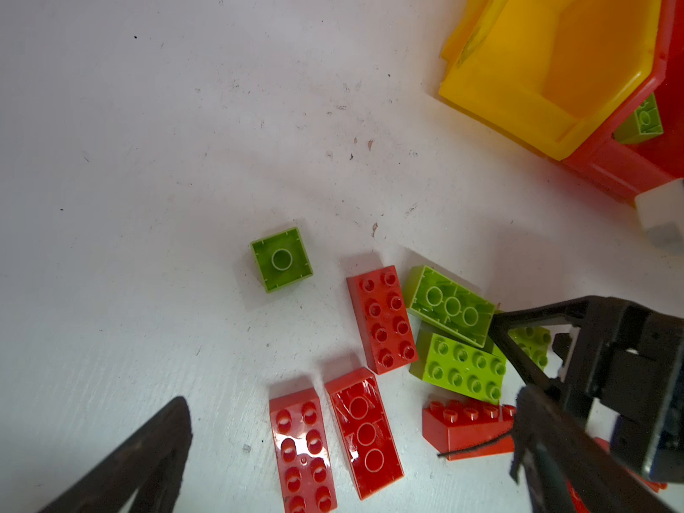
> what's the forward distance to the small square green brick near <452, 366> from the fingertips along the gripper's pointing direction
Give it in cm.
8.7
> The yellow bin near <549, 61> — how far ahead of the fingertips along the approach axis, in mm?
264
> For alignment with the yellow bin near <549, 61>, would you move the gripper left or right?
right
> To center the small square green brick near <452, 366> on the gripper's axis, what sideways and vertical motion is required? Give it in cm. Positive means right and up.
(9.0, -7.3)
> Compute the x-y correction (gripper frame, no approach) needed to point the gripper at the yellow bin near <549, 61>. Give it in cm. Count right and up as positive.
(22.0, 11.7)
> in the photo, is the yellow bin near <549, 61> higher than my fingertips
yes
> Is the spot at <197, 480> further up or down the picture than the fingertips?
down
